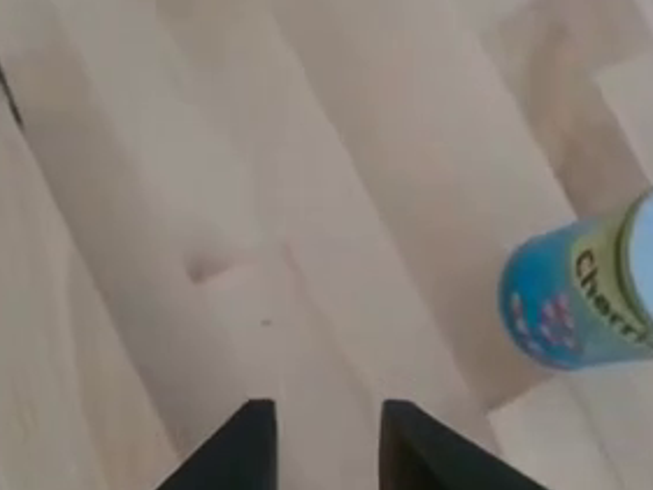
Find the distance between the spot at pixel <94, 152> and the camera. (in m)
0.336 m.

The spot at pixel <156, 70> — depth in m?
0.352 m.

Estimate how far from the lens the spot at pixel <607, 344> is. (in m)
0.309 m.

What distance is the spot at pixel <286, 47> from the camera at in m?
0.370 m.

